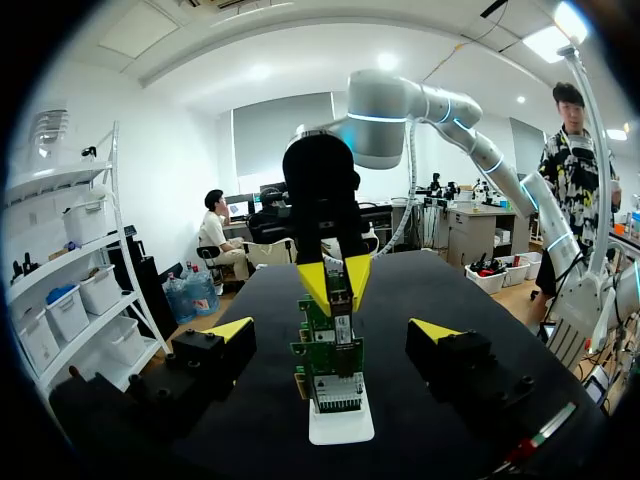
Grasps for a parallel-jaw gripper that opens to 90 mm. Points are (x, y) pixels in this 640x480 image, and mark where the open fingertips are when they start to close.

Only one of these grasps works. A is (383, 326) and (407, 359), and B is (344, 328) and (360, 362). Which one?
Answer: B

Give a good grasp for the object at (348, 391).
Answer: [[280, 349], [366, 345]]

